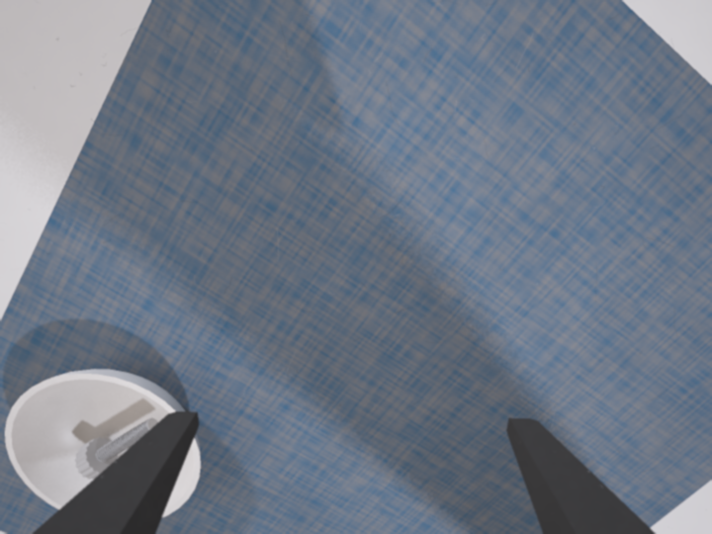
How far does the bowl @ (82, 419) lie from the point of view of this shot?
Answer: About 23.7 cm
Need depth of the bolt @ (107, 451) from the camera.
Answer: About 22.7 cm
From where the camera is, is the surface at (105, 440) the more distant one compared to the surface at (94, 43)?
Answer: Yes
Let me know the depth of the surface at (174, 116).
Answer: About 18.7 cm
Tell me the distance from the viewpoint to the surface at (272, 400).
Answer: About 23.8 cm
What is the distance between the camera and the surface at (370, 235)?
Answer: About 20.6 cm
